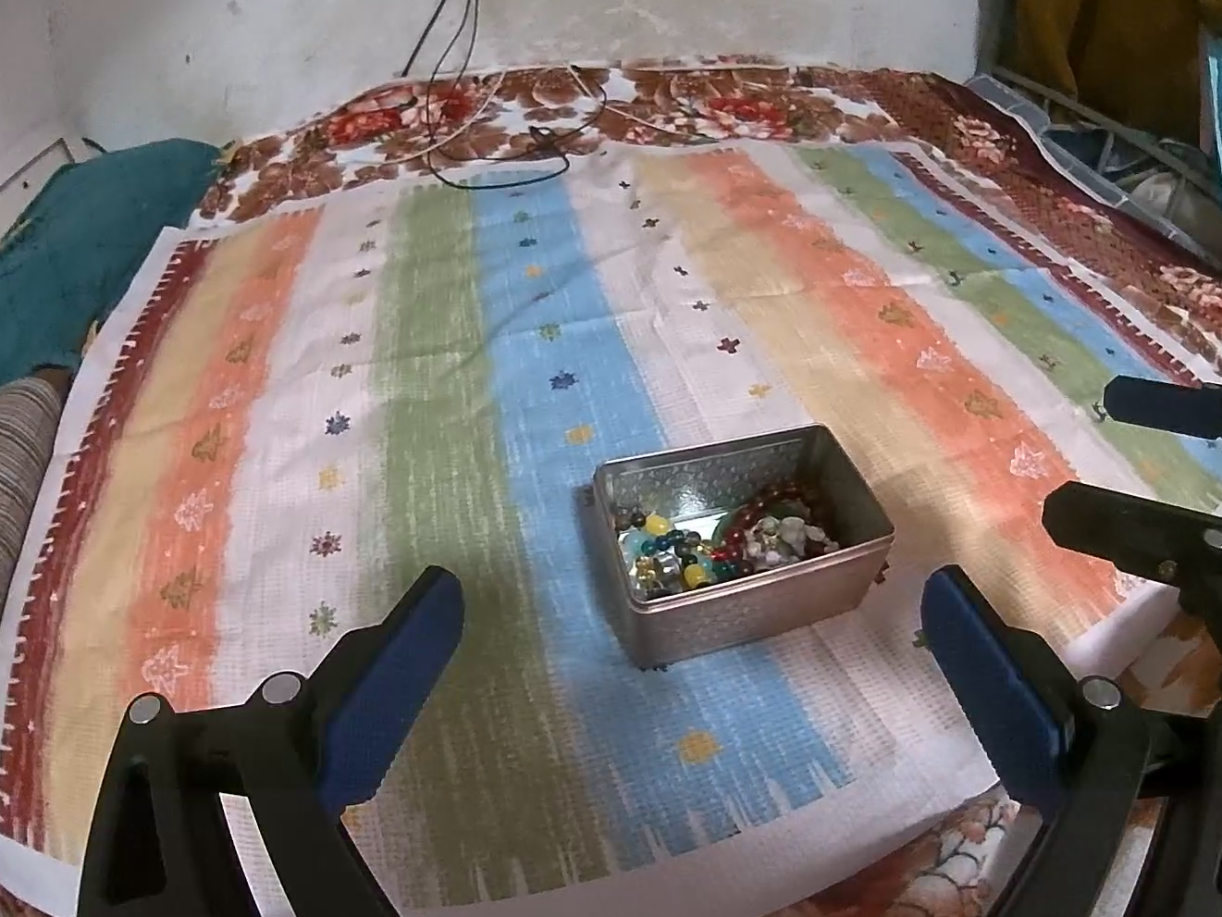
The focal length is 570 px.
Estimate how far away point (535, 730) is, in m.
0.247
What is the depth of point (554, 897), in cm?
18.1
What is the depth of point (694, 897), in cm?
18.3
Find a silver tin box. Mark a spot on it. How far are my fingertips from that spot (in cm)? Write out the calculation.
Where the fingertips would meet: at (690, 563), depth ≈ 13.1 cm
Silver tin box: at (684, 483), depth ≈ 33.7 cm
Ahead = object depth − fingertip depth = 33.7 − 13.1 = 20.6 cm
Right of the fingertips ≈ -0.4 cm
Down from the fingertips ≈ 0.6 cm
Straight-line distance = √(ahead² + right² + down²) = √(20.6² + (-0.4)² + 0.6²) = 20.6 cm
